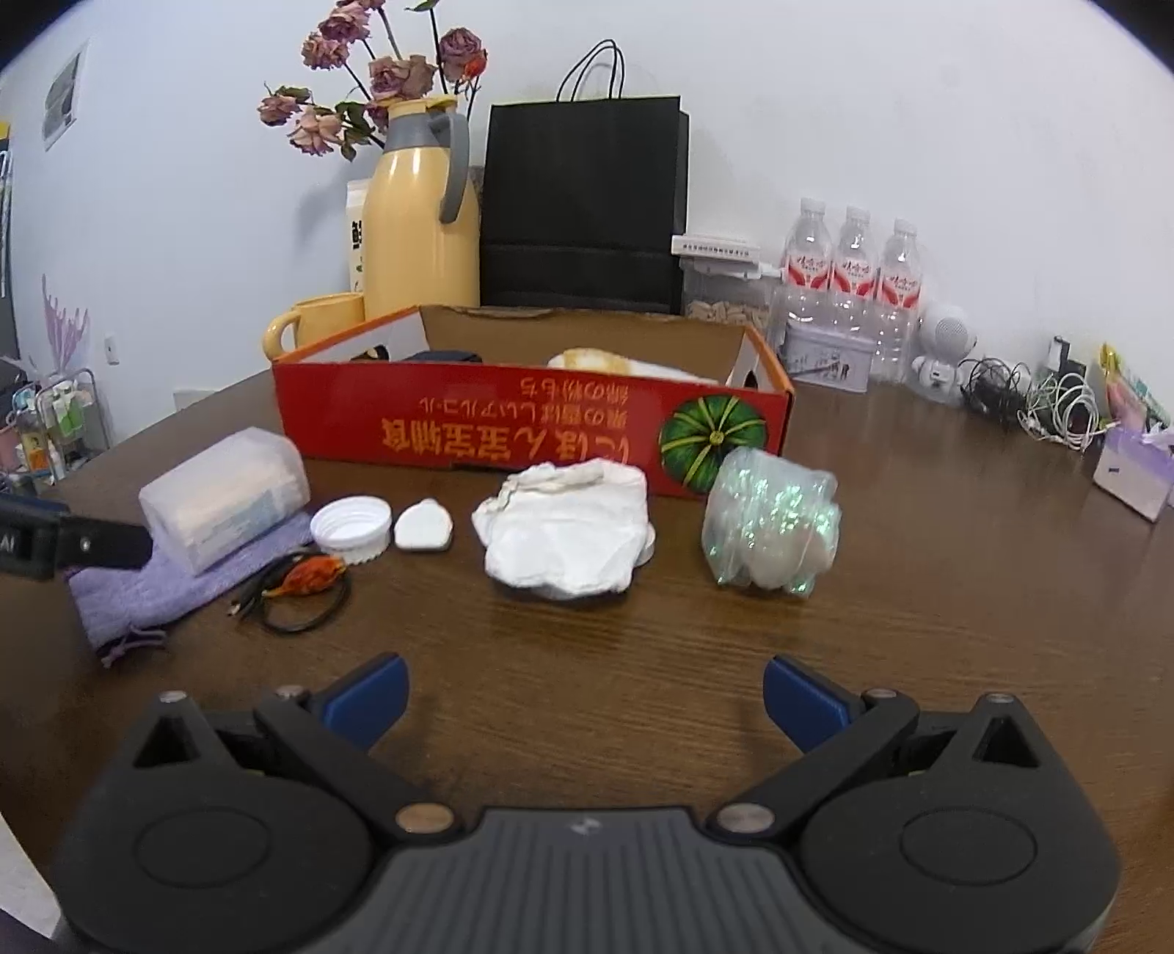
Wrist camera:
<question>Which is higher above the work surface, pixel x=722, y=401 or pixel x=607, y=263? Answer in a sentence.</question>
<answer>It's pixel x=607, y=263.</answer>
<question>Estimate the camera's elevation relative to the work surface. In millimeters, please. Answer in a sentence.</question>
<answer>The camera is at 147 mm.</answer>
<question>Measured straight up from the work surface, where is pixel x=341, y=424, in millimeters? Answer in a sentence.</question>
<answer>It's 30 mm up.</answer>
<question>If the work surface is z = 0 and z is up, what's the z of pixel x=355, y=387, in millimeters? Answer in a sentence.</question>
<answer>It's 56 mm up.</answer>
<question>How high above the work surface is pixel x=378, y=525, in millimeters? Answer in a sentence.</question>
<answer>Its height is 16 mm.</answer>
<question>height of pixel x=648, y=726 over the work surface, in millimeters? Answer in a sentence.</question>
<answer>It's 0 mm up.</answer>
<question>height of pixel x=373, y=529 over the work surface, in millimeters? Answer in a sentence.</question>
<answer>Its height is 16 mm.</answer>
